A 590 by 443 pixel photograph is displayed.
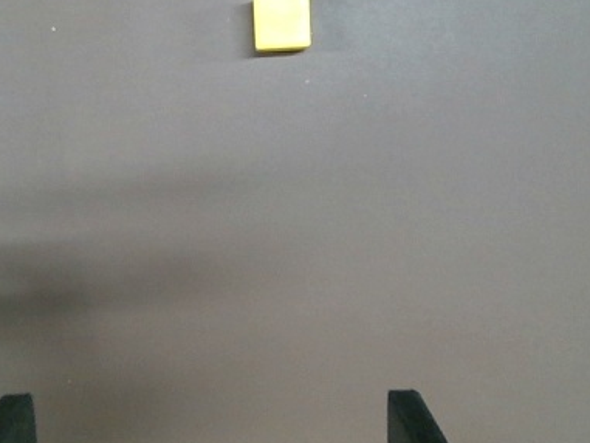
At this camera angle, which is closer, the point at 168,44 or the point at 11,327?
the point at 168,44

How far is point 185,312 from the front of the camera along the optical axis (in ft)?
2.107

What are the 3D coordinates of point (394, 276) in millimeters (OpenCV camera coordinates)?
(103, 57, 644)

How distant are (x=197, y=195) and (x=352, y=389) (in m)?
0.271

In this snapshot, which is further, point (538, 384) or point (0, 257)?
point (538, 384)

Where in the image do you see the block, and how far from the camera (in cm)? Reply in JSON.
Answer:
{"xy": [281, 19], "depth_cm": 53.6}

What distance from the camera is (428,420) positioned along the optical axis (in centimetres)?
14.0

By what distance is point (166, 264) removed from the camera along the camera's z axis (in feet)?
2.062

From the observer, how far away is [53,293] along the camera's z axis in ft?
2.068

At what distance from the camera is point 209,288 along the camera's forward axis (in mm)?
637

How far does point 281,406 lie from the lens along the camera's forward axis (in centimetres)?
67.3

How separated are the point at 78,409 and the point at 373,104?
1.514 feet

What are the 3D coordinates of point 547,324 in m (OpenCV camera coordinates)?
(0.268, 0.109, 0.665)

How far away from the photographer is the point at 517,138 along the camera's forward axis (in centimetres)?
61.6

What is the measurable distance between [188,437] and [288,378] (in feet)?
0.437

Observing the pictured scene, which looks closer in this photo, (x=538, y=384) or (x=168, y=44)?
(x=168, y=44)

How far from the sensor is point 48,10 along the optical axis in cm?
56.2

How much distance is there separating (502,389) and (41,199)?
21.09 inches
